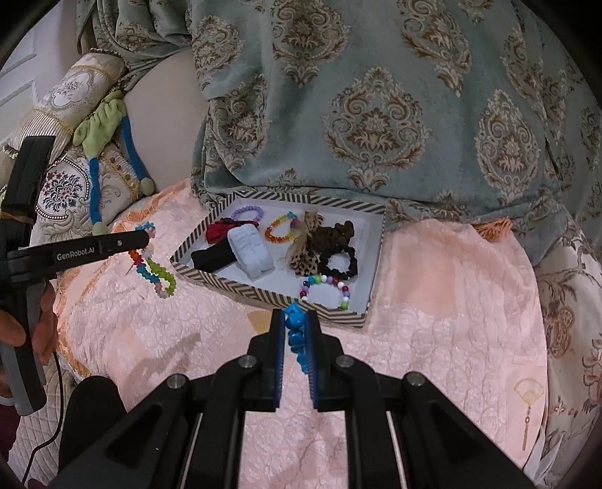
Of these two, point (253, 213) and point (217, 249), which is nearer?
point (217, 249)

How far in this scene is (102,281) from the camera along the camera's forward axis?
0.39 metres

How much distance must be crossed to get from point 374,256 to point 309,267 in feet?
0.34

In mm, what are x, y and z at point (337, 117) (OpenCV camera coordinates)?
(92, -277, 393)

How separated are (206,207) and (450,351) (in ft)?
1.86

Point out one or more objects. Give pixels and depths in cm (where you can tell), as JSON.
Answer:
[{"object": "striped-rim tray", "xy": [263, 293], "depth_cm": 29.8}, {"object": "blue bead bracelet", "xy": [295, 330]}, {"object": "fan-shaped earring", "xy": [528, 395]}]

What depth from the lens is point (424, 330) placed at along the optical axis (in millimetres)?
245

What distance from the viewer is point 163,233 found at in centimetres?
49.6

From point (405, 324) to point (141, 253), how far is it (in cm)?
32.1

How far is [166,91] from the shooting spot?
0.52 meters

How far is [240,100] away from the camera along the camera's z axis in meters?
0.44

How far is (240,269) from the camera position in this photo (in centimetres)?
37.2

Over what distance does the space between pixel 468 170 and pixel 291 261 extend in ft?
1.24

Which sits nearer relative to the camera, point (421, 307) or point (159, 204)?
point (421, 307)

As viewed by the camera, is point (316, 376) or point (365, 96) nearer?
point (316, 376)

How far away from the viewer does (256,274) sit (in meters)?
0.35

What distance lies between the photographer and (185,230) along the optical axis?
488 mm

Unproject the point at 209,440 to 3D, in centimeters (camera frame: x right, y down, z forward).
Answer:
(-2.1, 4.8, 4.3)
